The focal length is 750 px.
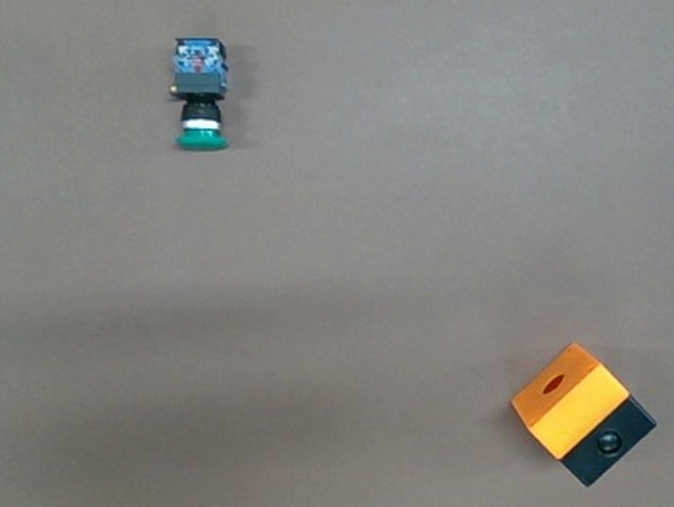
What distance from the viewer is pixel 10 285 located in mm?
614

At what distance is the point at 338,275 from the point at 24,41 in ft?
0.990

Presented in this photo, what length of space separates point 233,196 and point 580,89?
0.934 ft

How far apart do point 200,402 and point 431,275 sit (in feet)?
0.710

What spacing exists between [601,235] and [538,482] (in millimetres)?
214

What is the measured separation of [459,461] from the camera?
60.9cm

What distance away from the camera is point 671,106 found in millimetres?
572

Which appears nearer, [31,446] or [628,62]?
[628,62]

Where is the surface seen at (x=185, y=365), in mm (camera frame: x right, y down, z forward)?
(-123, 93, 613)

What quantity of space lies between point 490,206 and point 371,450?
22.3cm

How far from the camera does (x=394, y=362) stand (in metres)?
0.604

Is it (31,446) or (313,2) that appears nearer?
(313,2)

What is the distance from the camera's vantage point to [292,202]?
595mm

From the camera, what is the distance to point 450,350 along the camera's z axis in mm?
600

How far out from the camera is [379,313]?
60.1 cm

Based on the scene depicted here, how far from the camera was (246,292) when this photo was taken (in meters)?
0.605

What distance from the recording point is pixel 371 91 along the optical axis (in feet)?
1.914

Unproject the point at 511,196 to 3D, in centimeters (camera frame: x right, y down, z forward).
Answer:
(13.9, -4.5, 58.6)

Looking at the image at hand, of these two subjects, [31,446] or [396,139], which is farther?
[31,446]

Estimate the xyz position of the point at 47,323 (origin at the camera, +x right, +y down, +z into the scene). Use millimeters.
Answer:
(-234, 58, 615)

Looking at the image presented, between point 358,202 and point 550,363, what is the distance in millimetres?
205
